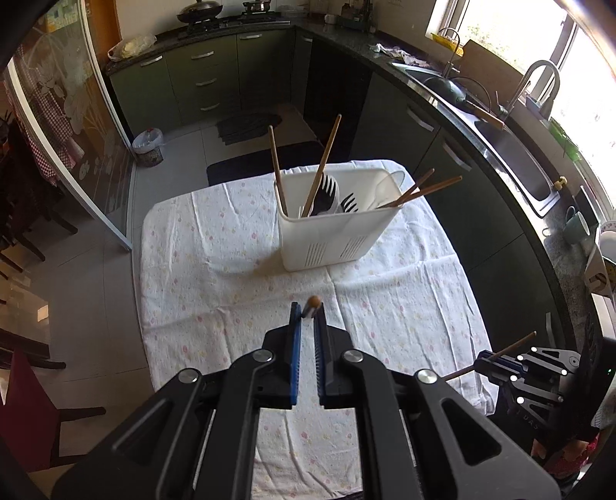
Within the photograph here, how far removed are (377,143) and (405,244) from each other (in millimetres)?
701

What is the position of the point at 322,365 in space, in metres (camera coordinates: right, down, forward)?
(0.006, 0.041, 0.080)

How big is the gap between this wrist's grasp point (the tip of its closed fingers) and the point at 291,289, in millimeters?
229

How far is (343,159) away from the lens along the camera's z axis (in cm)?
128.2

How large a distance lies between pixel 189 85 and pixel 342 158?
1184 millimetres

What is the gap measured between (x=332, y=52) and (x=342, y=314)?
124.4cm

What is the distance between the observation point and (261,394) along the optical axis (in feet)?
0.220

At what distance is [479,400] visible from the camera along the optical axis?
29.0 cm

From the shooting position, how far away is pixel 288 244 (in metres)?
0.286

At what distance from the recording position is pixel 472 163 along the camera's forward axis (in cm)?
52.8

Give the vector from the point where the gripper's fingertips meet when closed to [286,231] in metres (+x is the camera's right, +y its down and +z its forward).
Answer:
(-0.021, -0.057, 0.125)

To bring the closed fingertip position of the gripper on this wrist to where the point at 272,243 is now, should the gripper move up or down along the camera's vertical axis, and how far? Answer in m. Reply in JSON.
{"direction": "up", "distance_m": 0.050}

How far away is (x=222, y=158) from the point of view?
1.440 metres

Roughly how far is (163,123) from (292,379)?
1943 millimetres

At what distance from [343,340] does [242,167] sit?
4.899ft

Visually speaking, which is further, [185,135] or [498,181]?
[185,135]

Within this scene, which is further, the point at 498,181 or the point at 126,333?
the point at 126,333

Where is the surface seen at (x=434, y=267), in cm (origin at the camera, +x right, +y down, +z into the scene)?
(24.0, 2.9, 39.7)

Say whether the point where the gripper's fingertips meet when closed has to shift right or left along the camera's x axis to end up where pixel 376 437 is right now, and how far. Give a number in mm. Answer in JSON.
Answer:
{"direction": "right", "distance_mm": 19}

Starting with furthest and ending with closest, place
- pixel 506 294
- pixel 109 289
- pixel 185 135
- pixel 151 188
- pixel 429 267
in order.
pixel 185 135 → pixel 151 188 → pixel 109 289 → pixel 506 294 → pixel 429 267

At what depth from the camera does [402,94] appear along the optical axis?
661 millimetres

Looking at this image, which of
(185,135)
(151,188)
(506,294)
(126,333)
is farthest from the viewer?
(185,135)

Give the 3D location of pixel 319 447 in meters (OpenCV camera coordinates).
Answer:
(0.019, 0.287, 0.260)

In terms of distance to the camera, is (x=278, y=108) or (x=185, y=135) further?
(x=278, y=108)

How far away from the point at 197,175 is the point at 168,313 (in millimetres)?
1287

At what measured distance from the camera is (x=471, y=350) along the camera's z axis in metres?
0.336

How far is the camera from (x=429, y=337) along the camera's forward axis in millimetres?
345
